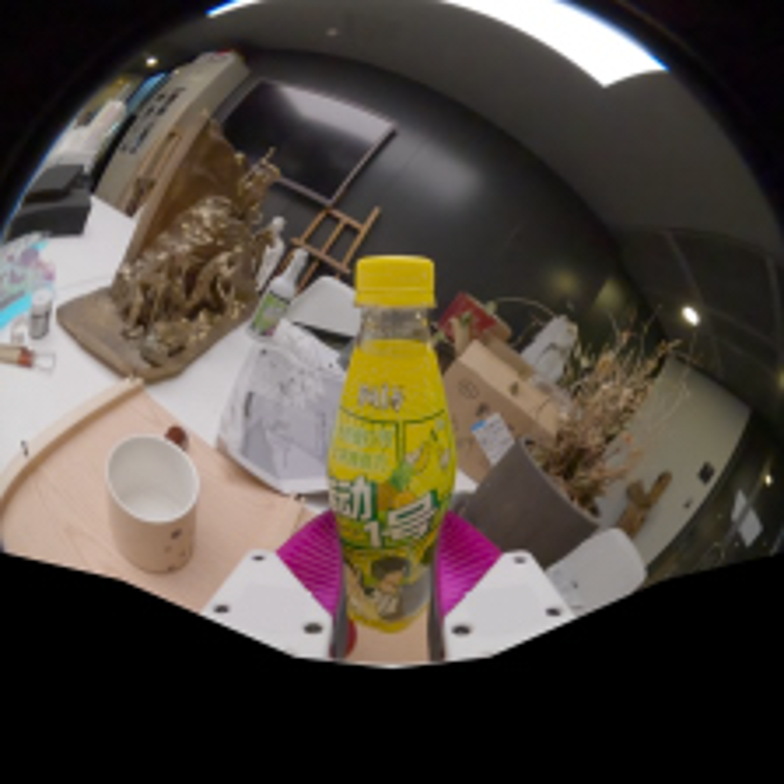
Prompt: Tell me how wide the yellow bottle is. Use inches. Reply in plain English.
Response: Around 1.8 inches across.

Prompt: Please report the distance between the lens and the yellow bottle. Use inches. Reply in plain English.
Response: 4.2 inches from the camera.

